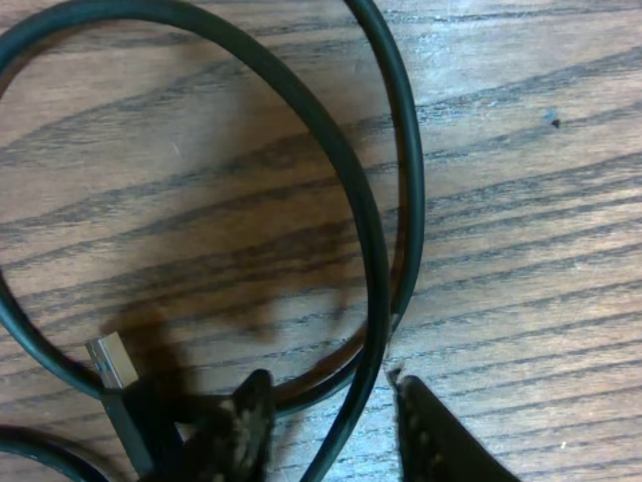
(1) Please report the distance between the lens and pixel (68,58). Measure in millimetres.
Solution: Approx. 93 mm.
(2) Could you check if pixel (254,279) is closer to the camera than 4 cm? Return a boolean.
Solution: False
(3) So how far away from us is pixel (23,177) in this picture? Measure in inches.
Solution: Approx. 3.9 in.
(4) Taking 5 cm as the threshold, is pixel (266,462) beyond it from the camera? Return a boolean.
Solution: True
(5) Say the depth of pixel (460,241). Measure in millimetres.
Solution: Approx. 101 mm.
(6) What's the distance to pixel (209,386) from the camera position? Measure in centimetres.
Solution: Approx. 11.3 cm.
